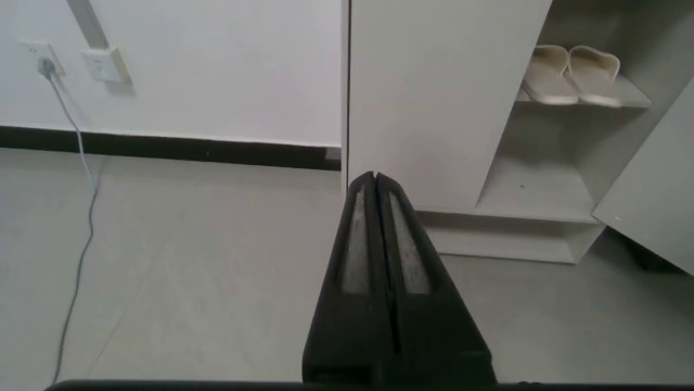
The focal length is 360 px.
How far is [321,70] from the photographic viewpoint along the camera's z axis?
70.8cm

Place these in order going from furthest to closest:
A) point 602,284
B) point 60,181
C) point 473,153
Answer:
point 60,181 → point 602,284 → point 473,153

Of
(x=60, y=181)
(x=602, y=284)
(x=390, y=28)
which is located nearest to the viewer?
(x=390, y=28)

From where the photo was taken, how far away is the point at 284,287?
25.83 inches

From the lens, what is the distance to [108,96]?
79.7 centimetres

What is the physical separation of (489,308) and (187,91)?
2.482 feet

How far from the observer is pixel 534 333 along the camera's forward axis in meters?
0.60

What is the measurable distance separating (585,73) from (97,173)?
1.04 meters

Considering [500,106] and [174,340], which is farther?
[174,340]

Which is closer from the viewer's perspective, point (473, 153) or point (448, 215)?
point (473, 153)

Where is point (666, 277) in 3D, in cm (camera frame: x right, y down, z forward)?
(62.3, 15.0, 67.3)

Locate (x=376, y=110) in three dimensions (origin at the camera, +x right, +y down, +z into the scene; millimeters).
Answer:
(45, -124, 488)

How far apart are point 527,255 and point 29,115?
3.893 ft

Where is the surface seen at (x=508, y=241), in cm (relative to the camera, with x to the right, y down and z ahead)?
(33.0, 8.4, 70.6)

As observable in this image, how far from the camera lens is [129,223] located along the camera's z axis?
763 millimetres

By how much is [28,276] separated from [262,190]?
475 millimetres

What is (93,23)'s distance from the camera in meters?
0.68

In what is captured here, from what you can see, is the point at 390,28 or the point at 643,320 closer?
the point at 390,28

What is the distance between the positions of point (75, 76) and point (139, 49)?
0.19m

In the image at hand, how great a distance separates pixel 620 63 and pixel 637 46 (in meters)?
0.04

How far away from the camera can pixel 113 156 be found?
90.0cm

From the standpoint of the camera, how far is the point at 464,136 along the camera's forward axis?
507 millimetres

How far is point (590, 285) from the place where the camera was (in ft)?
2.18
